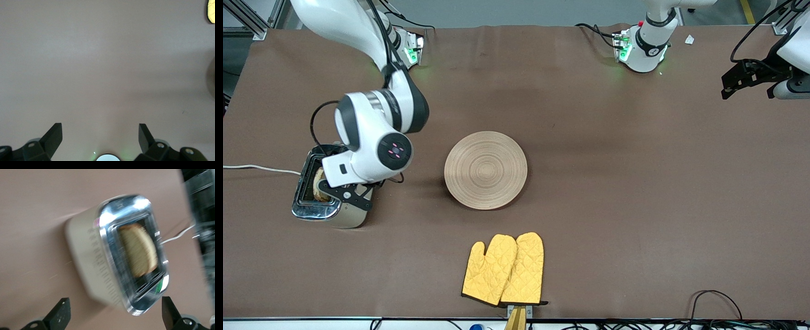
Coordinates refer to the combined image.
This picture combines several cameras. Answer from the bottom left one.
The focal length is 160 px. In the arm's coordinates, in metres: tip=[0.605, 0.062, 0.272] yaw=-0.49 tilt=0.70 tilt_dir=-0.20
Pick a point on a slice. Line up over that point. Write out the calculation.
Slice: pixel (138, 250)
Where the gripper would land: (50, 274)
Error right in the picture ~ 0.106 m
Error up in the picture ~ 0.056 m
Picture right, in the arm's axes = (cos(yaw), sin(yaw)) = (cos(-0.49), sin(-0.49)) = (0.882, -0.471)
Picture up, in the arm's axes = (-sin(yaw), cos(yaw)) = (0.471, 0.882)
Move = error right * picture right + error up * picture up = 0.106 * (0.882, -0.471) + 0.056 * (0.471, 0.882) = (0.120, -0.001) m
Target = tip + move = (0.605, 0.062) + (0.120, -0.001) = (0.725, 0.061) m
Length of the move = sqrt(0.120**2 + (-0.001)**2) = 0.120 m
Lined up to begin with (within 0.02 m)? 0.120 >= 0.02, so no
